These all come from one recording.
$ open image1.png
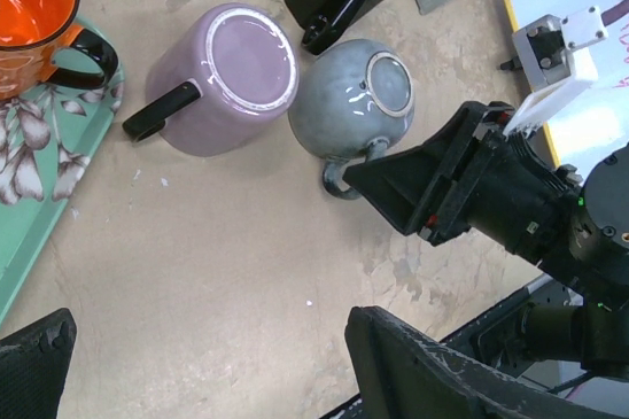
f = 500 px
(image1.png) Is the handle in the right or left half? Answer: Left.
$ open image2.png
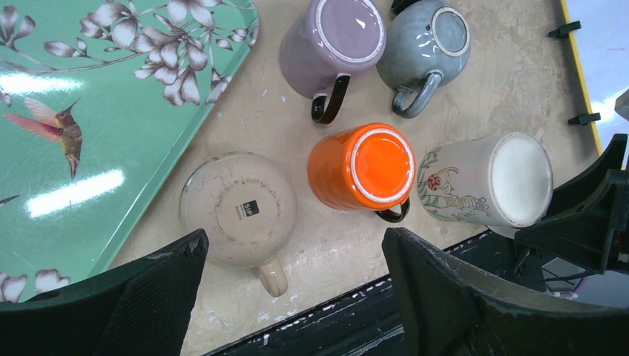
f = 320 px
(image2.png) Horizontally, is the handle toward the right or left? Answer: Right.
